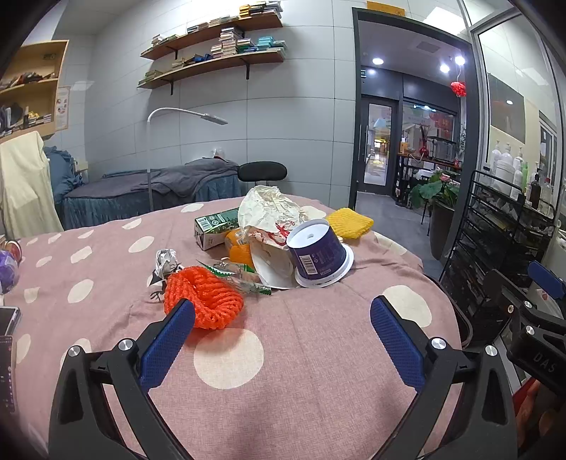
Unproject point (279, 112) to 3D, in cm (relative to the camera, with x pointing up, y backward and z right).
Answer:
(82.7, -127.2, -3.6)

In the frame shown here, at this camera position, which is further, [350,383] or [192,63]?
[192,63]

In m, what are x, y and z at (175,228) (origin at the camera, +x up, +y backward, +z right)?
(0.021, -0.457, -0.252)

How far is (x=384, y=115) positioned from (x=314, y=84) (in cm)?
334.5

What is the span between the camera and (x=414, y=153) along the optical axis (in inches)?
140.14

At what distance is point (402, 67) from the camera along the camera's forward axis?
8.958 feet

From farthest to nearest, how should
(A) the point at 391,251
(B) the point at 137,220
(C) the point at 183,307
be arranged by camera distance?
(B) the point at 137,220 > (A) the point at 391,251 > (C) the point at 183,307

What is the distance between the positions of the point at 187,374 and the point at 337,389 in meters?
0.13

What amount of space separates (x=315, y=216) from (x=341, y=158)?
102.9 cm

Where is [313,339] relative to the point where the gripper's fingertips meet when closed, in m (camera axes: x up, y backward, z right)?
(-0.060, -0.056, 0.028)

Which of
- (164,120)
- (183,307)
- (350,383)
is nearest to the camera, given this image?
(183,307)

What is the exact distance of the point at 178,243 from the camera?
0.39m

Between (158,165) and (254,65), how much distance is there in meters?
1.15

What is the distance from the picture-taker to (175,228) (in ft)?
1.49

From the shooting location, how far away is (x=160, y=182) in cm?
86.3

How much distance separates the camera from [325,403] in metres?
0.13

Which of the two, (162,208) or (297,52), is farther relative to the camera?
(297,52)

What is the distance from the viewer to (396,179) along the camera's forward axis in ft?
13.19

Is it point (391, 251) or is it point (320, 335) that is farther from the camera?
point (391, 251)

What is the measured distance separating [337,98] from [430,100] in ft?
12.48

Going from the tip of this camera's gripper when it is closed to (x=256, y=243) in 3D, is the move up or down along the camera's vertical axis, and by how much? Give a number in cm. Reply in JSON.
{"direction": "up", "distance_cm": 2.7}

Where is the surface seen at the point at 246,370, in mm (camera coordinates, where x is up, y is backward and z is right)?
(-114, -159, -33)

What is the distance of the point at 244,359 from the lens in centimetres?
16.9

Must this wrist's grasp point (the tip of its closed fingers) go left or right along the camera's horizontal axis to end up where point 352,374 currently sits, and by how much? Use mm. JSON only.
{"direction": "right", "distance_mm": 56}

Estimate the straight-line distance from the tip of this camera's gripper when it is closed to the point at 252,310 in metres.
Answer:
0.12

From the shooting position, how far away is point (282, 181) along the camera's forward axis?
1470 millimetres

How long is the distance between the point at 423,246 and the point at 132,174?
308.5 cm
